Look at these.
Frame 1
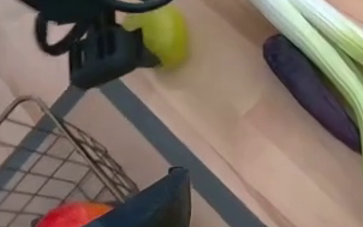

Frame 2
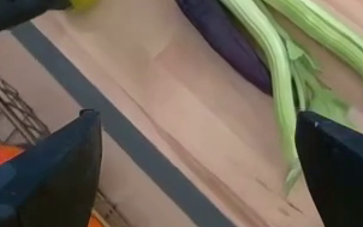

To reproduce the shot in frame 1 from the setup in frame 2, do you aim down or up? up
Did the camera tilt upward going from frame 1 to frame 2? no
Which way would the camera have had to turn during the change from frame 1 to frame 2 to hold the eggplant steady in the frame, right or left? left
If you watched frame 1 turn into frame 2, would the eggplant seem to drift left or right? left
